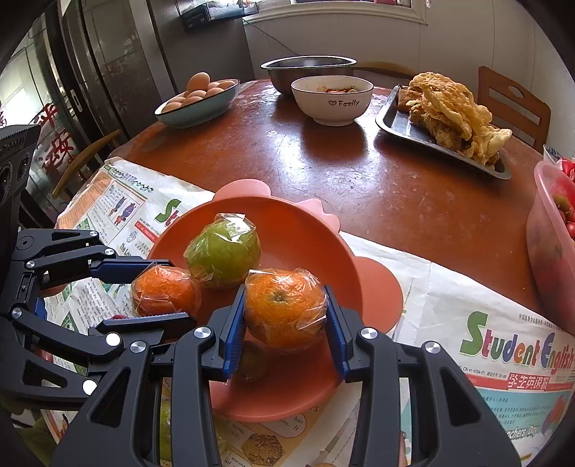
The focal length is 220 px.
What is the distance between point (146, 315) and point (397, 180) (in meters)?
0.23

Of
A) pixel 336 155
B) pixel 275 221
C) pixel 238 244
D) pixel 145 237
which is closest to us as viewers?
pixel 238 244

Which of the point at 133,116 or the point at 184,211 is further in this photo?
the point at 133,116

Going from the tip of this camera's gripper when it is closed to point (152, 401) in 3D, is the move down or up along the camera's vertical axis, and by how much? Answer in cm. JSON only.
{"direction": "down", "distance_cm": 2.1}

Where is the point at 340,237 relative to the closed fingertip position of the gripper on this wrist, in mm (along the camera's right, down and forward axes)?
(32, -36, 1)

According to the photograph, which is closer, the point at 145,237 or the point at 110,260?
the point at 110,260

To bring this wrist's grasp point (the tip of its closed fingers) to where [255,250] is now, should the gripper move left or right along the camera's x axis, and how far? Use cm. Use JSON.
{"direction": "left", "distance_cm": 1.9}

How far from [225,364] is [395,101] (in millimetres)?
420

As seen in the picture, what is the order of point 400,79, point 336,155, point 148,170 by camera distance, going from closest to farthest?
point 336,155
point 148,170
point 400,79

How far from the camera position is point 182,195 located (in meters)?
0.21

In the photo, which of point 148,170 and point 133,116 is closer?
point 148,170

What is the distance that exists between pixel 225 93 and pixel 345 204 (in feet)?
1.00

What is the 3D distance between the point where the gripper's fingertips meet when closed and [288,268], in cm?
2.4

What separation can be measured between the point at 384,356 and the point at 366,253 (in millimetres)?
96

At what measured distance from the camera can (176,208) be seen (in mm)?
201

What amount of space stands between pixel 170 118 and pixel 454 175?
44.1 centimetres

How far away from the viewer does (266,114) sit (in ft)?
1.07

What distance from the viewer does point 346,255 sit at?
12.3cm

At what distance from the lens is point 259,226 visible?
0.533ft

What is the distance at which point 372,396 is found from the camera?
0.05 metres

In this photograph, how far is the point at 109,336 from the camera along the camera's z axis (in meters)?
0.06

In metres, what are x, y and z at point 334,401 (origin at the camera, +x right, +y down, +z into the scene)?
(0.028, 0.092, 0.096)

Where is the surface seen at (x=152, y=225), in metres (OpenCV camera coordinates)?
(-0.134, -0.012, 0.196)

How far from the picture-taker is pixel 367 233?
0.16 meters

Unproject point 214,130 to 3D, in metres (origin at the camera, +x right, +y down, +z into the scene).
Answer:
(-0.117, -0.175, 0.320)

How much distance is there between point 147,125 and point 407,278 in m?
1.07

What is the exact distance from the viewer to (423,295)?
0.12 m
